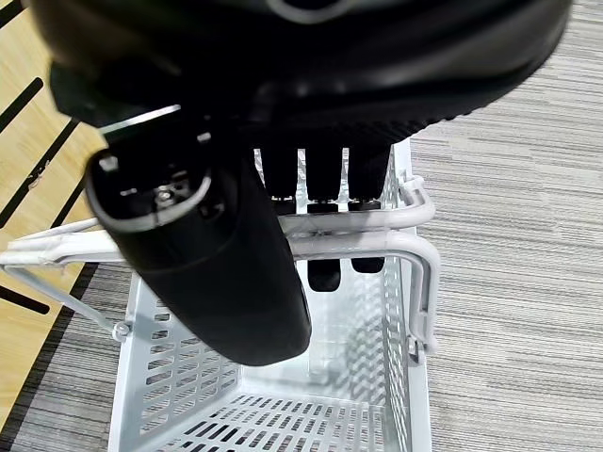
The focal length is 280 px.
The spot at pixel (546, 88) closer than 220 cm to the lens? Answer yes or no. yes
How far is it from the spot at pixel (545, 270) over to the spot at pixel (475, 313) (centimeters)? 21.9 cm
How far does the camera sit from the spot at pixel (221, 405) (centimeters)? 35.3 cm
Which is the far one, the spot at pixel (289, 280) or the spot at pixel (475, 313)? the spot at pixel (475, 313)
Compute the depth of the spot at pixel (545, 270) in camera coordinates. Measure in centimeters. 65.5 cm
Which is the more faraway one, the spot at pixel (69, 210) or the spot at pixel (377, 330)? the spot at pixel (69, 210)
